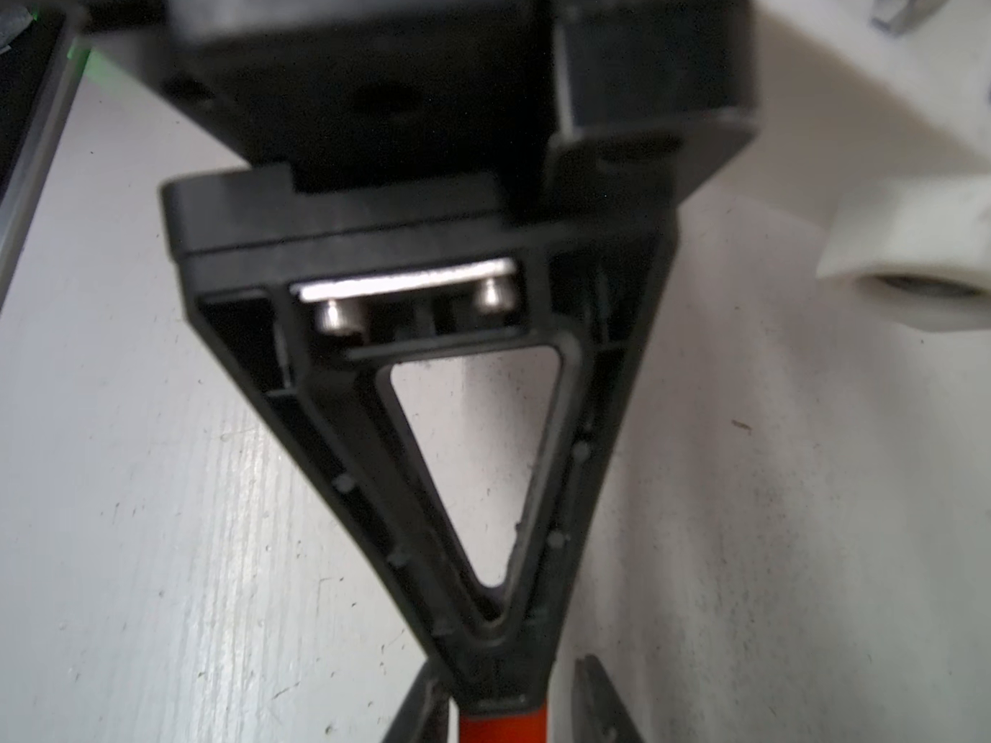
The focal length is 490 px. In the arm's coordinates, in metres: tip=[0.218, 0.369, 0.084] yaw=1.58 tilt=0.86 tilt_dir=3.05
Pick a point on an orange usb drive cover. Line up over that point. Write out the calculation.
Orange usb drive cover: at (498, 736)
Going straight down, the gripper lands at: (513, 683)
Offset right in the picture ≈ -0.003 m
Offset up in the picture ≈ -0.007 m
Picture right, in the arm's axes = (cos(yaw), sin(yaw)) = (cos(1.58), sin(1.58)) = (-0.009, 1.000)
Picture up, in the arm's axes = (-sin(yaw), cos(yaw)) = (-1.000, -0.009)
Move = offset right · picture right + offset up · picture up = -0.003 · (-0.009, 1.000) + (-0.007) · (-1.000, -0.009) = (0.007, -0.003) m
Goal = tip + move = (0.218, 0.369) + (0.007, -0.003) = (0.225, 0.366) m
Length of the move = √(0.007² + (-0.003)²) = 0.008 m
Already lined up (within 0.02 m)? 0.008 < 0.02, so yes
